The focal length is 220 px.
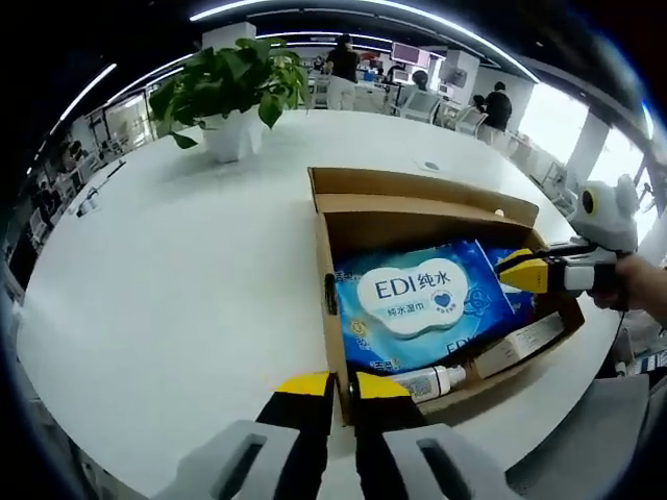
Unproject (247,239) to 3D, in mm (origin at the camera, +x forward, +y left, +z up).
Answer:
(270, 128, 42)

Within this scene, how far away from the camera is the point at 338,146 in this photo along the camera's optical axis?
0.485 meters

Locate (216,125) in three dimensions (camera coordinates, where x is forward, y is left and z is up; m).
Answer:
(0.310, 0.254, 0.289)

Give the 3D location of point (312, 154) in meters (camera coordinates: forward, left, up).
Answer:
(0.442, 0.072, 0.261)

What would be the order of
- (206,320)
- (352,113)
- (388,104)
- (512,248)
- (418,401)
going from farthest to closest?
(388,104) → (352,113) → (512,248) → (206,320) → (418,401)

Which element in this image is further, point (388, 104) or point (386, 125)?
point (388, 104)

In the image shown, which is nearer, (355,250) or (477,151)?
(355,250)

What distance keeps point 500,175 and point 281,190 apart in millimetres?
722

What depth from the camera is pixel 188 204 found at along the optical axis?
30.9 centimetres

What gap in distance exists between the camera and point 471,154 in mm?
647

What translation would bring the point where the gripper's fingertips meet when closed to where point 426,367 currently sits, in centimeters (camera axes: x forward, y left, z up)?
(4.2, -7.3, -3.2)

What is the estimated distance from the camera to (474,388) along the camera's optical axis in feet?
0.489

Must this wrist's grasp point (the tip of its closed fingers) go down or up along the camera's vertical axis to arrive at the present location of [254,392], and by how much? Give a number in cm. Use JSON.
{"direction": "down", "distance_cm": 5.8}

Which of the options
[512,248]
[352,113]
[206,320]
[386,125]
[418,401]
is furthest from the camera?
[352,113]

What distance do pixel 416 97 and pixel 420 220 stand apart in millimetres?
2571

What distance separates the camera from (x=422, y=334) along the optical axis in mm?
175

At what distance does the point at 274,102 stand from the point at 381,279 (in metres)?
0.358

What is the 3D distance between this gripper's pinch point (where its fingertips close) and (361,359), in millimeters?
45

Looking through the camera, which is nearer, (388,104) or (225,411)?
(225,411)

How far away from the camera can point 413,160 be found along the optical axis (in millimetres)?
482

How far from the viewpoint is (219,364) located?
17.2 cm

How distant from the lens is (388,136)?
0.586 meters

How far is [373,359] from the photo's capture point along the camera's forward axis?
16.5cm

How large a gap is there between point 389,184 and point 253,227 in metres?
0.209

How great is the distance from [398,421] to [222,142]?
525 mm

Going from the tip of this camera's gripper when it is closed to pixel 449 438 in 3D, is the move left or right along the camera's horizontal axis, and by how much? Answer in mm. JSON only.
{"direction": "right", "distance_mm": 35}

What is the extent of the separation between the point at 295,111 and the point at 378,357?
949 mm
